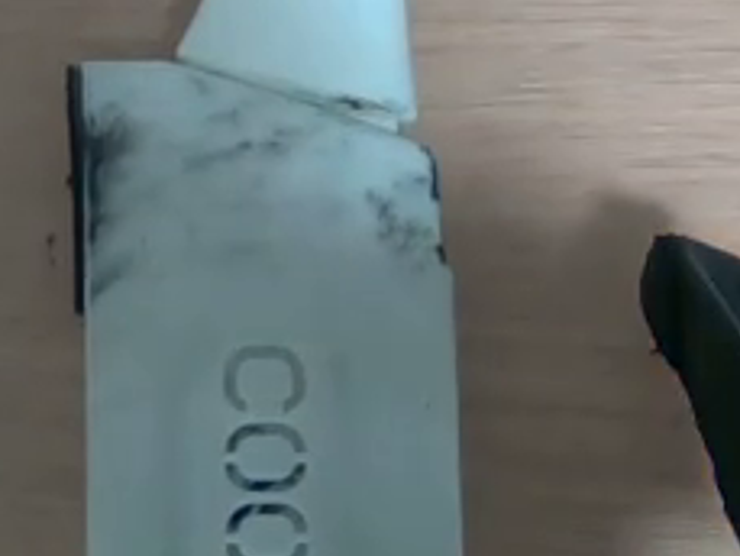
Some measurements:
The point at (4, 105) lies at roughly 12.8cm from the camera.
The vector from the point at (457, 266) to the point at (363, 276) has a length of 2.0cm.
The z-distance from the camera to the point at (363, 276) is 11.5cm.
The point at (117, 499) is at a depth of 10.8cm.
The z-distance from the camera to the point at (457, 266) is 13.3cm.
